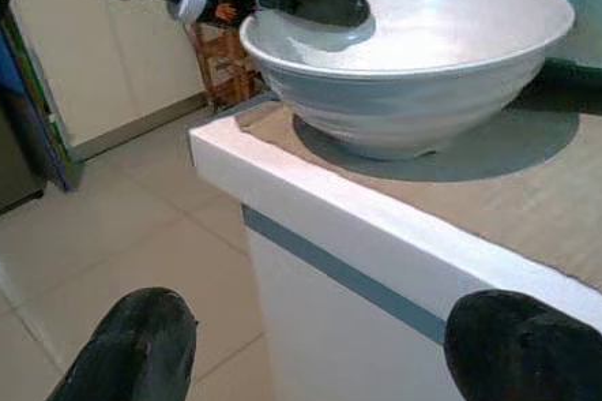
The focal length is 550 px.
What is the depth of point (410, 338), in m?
0.30
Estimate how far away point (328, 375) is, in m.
0.42
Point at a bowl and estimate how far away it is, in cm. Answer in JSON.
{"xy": [420, 37], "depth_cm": 33.4}
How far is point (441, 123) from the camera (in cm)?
25.1
